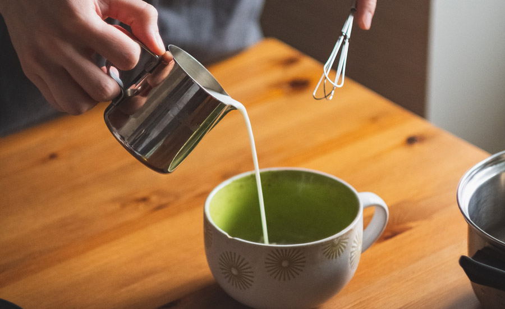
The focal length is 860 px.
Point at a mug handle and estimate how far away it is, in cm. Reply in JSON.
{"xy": [376, 219], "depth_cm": 62.9}
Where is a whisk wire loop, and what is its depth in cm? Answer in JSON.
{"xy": [331, 60], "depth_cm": 67.5}
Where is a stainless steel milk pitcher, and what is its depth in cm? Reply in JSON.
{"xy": [163, 107], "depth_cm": 58.6}
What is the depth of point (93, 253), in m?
0.677
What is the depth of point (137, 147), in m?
0.599
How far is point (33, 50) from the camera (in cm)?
62.6
